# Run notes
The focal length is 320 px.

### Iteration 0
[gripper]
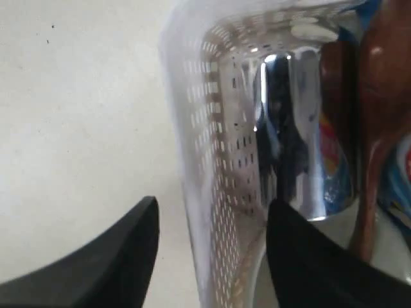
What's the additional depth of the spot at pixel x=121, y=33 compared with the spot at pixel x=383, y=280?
Roughly 0.122 m

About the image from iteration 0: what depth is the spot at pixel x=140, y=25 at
Roughly 0.185 m

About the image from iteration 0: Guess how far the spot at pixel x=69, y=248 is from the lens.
Roughly 0.242 m


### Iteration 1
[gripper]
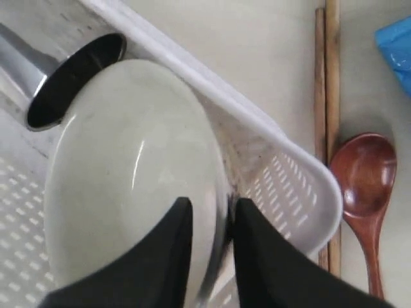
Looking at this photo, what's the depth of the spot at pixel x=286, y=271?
Roughly 0.069 m

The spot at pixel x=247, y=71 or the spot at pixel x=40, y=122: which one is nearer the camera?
The spot at pixel x=40, y=122

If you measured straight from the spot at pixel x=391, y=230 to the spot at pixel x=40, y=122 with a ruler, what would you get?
Roughly 0.205 m

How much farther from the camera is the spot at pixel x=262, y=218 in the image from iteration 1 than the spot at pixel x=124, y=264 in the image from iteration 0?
0.022 m


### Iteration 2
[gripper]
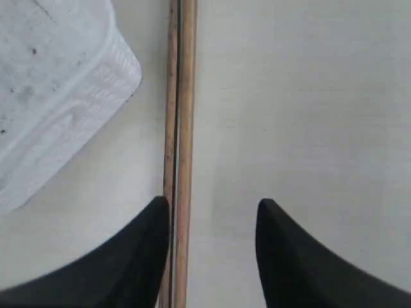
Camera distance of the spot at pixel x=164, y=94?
Roughly 0.199 m


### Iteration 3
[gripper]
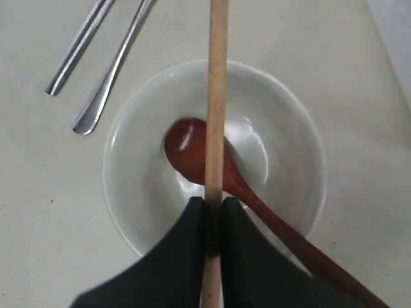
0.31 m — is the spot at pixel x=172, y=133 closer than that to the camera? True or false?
True

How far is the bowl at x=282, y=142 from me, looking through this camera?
Roughly 0.207 m


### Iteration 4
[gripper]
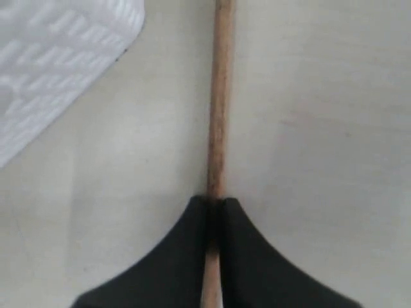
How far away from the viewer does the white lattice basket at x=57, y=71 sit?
Roughly 0.076 m

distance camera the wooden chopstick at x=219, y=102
Roughly 0.112 m

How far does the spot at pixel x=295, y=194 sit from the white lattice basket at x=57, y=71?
Roughly 0.088 m

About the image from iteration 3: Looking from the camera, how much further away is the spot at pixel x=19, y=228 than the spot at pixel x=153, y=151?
Roughly 0.039 m

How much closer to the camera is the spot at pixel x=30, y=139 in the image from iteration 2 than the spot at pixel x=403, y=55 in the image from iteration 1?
0.024 m

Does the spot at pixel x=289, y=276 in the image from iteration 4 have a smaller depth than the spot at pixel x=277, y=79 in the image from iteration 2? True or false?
True

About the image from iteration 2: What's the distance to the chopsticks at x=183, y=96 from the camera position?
Roughly 0.197 m

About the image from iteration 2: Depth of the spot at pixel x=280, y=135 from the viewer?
Roughly 0.196 m

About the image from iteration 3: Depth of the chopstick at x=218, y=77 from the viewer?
Roughly 0.120 m

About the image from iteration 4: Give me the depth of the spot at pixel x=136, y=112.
Roughly 0.114 m

